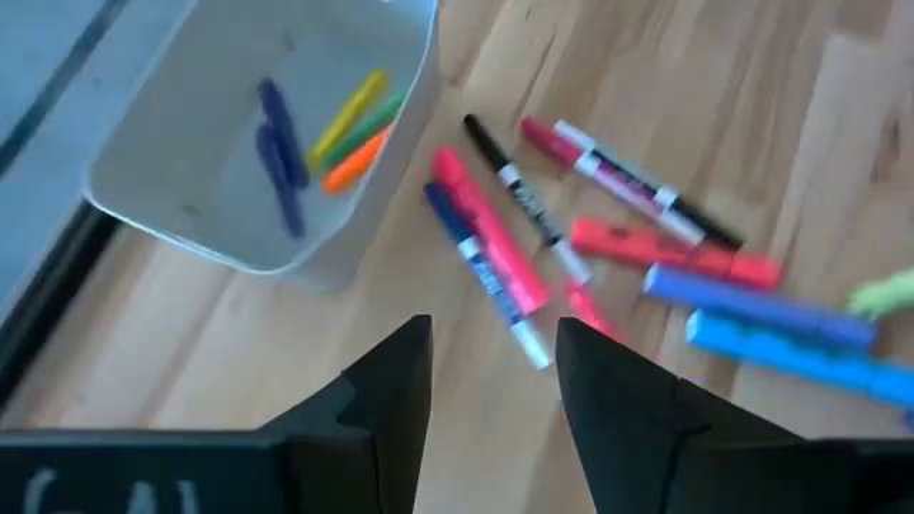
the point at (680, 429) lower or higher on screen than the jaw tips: lower
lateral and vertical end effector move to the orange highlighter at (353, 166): 8.2 cm to the left / 1.0 cm up
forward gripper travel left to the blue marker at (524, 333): 14.4 cm
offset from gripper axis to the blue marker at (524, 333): 2.7 cm to the right / 7.7 cm down
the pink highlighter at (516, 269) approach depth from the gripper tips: 16.0 cm
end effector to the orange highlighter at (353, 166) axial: 21.3 cm
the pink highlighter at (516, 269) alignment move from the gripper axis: 2.2 cm to the right / 4.3 cm down
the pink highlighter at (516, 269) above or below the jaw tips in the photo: above
